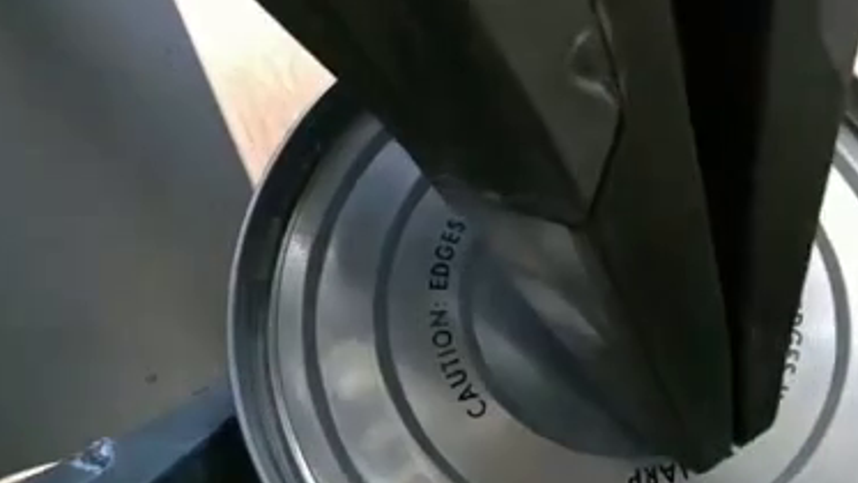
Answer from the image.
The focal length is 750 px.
Operator: please estimate depth for the silver-lidded tin located at [613, 392]
Report lengths in cm. Digits only.
Robot: 7.4
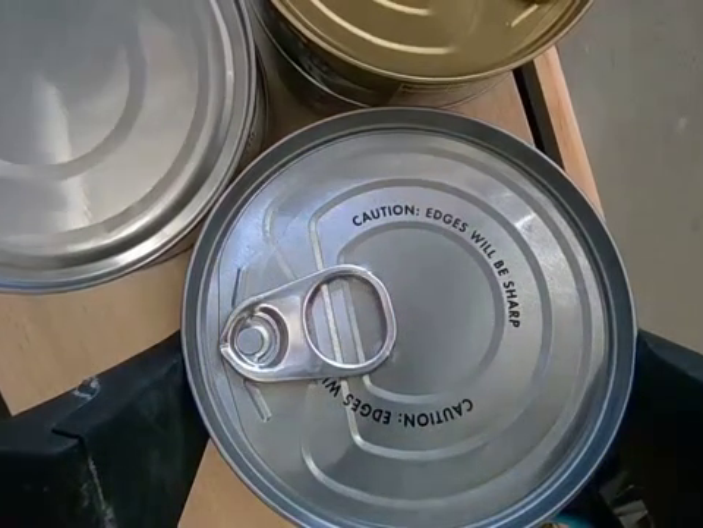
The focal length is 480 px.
Operator: please estimate depth for the plain silver lid located at [66, 123]
Report lengths in cm. Digits only.
Robot: 8.9
